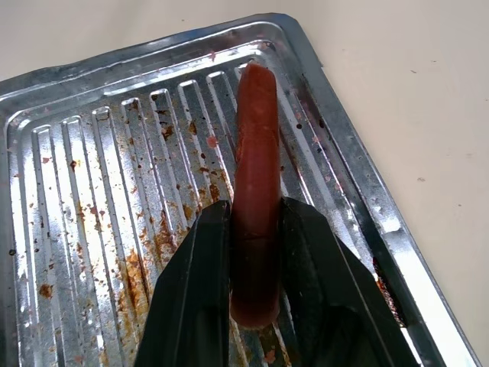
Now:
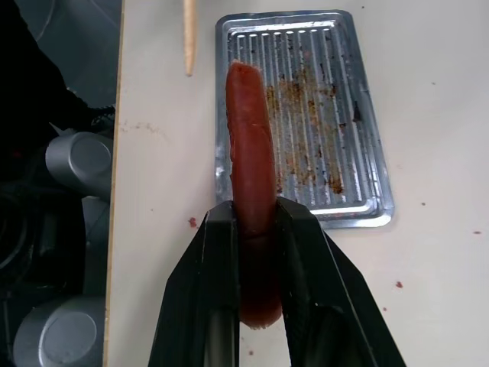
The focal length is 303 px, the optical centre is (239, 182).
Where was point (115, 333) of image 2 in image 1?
out of view
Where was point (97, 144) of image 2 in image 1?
out of view
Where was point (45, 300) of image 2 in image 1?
out of view
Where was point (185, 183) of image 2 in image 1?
out of view
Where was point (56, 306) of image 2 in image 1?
out of view
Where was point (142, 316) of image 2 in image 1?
out of view
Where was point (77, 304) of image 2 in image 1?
out of view
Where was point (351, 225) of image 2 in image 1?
out of view
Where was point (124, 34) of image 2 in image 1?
out of view
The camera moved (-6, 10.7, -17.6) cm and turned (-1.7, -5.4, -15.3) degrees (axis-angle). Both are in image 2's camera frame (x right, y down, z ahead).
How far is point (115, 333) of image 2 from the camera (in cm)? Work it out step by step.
In image 1: out of view, so can't triangulate
Depth ≈ 22.6 cm
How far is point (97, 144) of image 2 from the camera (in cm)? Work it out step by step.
In image 1: out of view, so can't triangulate
Depth ≈ 44.8 cm
